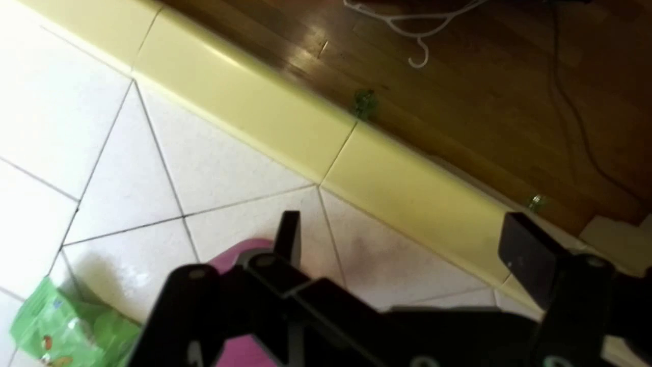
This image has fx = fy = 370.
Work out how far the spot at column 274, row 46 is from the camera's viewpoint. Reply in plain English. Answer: The range from the camera to the spot at column 274, row 46 is 110.8 cm.
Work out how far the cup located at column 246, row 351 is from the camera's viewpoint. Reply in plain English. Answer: The range from the camera to the cup located at column 246, row 351 is 22.2 cm.
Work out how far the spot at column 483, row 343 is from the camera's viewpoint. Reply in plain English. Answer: The range from the camera to the spot at column 483, row 343 is 8.5 cm.
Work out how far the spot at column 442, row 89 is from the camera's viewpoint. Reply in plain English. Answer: The range from the camera to the spot at column 442, row 89 is 109.0 cm.
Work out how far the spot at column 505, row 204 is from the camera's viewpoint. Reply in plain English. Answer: The range from the camera to the spot at column 505, row 204 is 27.5 cm.
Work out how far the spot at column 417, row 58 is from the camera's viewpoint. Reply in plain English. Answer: The range from the camera to the spot at column 417, row 58 is 107.8 cm.
